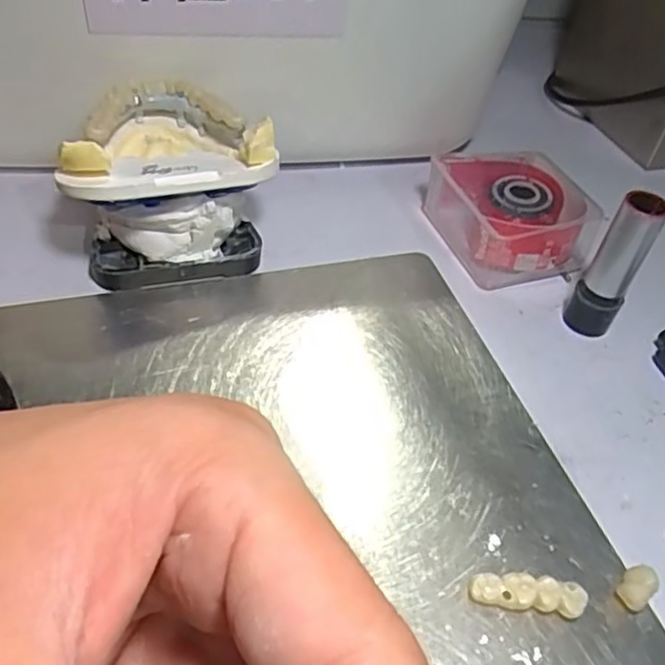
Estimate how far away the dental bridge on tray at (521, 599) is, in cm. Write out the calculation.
Opposite edges: (469, 583), (588, 601)
Real size ≈ 3.4 cm
Apparent size = √((588 - 469)² + (601 - 583)²) = 120 px
Focal length ≈ 660 px
Depth = focal length × real size / apparent size = 660 × 3.4 / 120 = 18.7 cm
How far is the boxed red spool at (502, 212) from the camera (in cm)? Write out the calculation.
Opposite edges: (422, 211), (603, 212)
Real size ≈ 8.1 cm
Apparent size = √((603 - 422)² + (212 - 211)²) = 181 px
Depth = focal length × real size / apparent size = 660 × 8.1 / 181 = 29.5 cm
